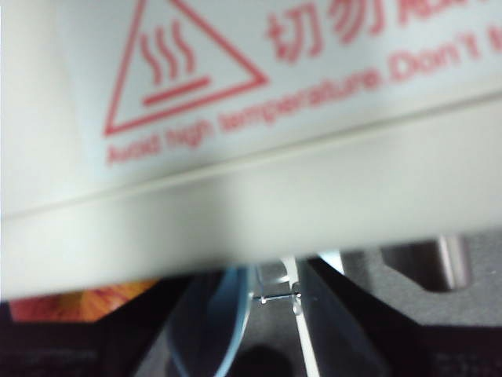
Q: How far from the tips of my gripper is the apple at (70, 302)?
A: My estimate: 2.6in.
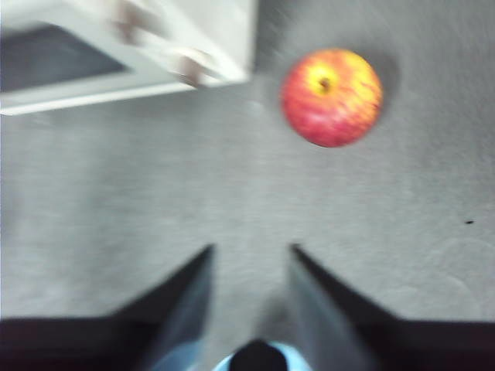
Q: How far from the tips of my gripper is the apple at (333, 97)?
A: My estimate: 6.3in.
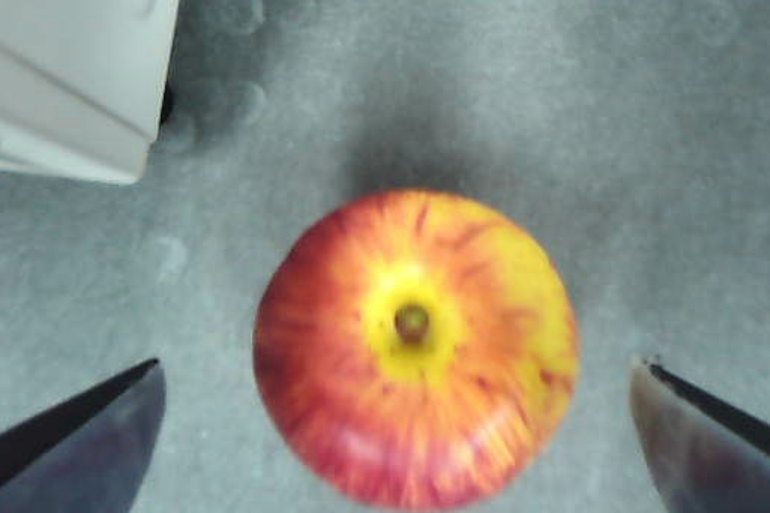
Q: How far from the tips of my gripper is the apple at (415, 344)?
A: My estimate: 0.5in.
